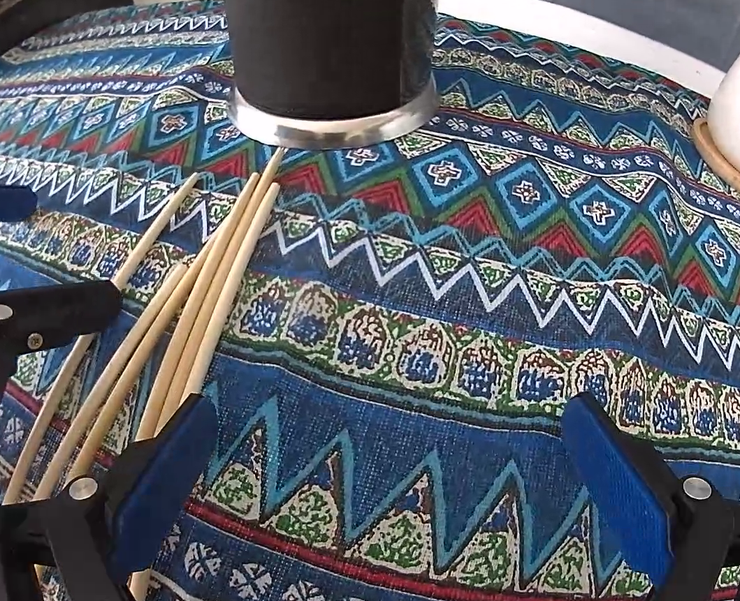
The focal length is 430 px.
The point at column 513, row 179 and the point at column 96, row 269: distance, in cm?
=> 18.5 cm
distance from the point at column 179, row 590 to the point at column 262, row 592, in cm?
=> 2.4 cm
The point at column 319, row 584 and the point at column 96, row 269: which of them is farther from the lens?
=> the point at column 96, row 269
